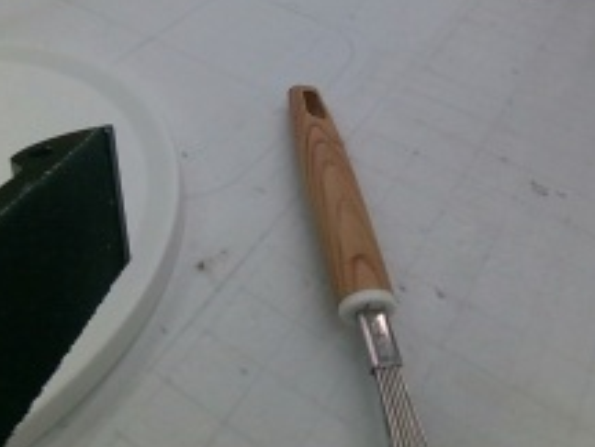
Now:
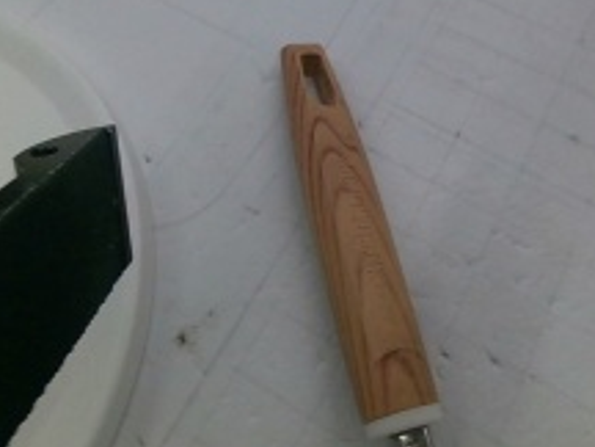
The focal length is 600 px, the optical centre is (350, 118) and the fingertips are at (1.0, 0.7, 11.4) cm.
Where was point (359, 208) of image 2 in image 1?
[340, 174]
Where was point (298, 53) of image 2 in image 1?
[301, 90]
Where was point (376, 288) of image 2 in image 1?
[350, 217]
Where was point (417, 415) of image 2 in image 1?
[377, 294]
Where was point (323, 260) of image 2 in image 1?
[312, 213]
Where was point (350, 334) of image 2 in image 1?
[330, 246]
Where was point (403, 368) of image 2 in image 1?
[367, 265]
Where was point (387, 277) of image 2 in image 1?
[358, 213]
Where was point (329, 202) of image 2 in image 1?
[318, 171]
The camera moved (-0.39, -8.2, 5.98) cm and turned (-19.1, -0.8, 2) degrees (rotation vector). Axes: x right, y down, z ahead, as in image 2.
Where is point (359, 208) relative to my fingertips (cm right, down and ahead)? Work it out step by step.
In image 1: (340, 174)
Lens distortion: small
With the camera's turn undone = (340, 174) rotated by (19.1, 0.8, -2) degrees = (347, -29)
Shift in y = -29 - 208 = -237 px
Pixels from centre = -29 - 118 = -147 px
Depth = (focal length * move down - pixels from centre * move ahead) / shift = (600 * (-8.2) - (-147) * 5.98) / (-237) = (-4920 - (-879.06)) / (-237) = -4040.94 / (-237) = 17.1 cm
Right of the camera = (x - centre x) * depth / focal length = (359 - 350) * 17.1 / 600 = 0.3 cm
Down from the camera = (y - centre y) * depth / focal length = (208 - 118) * 17.1 / 600 = 2.6 cm
From the fingertips = (right, down, depth) - fingertips = (0.3, 2.6, 17.1) - (1.0, 0.7, 11.4) = (-0.7, 1.9, 5.7) cm
If I closed now, would that point be between the fingertips? no
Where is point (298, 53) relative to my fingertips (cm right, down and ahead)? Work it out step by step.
In image 1: (301, 90)
Lens distortion: small
With the camera's turn undone = (301, 90) rotated by (19.1, 0.8, -2) degrees = (301, -120)
Shift in y = -120 - 53 = -173 px
Pixels from centre = -120 - 118 = -238 px
Depth = (focal length * move down - pixels from centre * move ahead) / shift = (600 * (-8.2) - (-238) * 5.98) / (-173) = (-4920 - (-1423.24)) / (-173) = -3496.76 / (-173) = 20.2 cm
Right of the camera = (x - centre x) * depth / focal length = (298 - 350) * 20.2 / 600 = -1.8 cm
Down from the camera = (y - centre y) * depth / focal length = (53 - 118) * 20.2 / 600 = -2.2 cm
From the fingertips = (right, down, depth) - fingertips = (-1.8, -2.2, 20.2) - (1.0, 0.7, 11.4) = (-2.8, -2.9, 8.8) cm
If I closed now, would that point be between the fingertips? no
